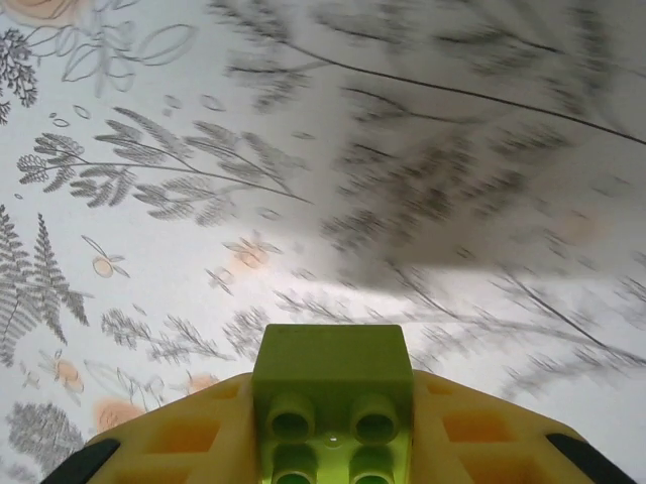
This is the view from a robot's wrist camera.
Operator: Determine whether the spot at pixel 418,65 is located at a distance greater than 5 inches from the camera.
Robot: no
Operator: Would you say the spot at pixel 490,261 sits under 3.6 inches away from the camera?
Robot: no
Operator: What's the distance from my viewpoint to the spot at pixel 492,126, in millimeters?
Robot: 101 millimeters
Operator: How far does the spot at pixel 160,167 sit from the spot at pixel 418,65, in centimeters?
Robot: 8.5 centimeters
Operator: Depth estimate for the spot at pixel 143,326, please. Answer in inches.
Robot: 6.2 inches
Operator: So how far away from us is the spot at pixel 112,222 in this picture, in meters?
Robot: 0.142 meters
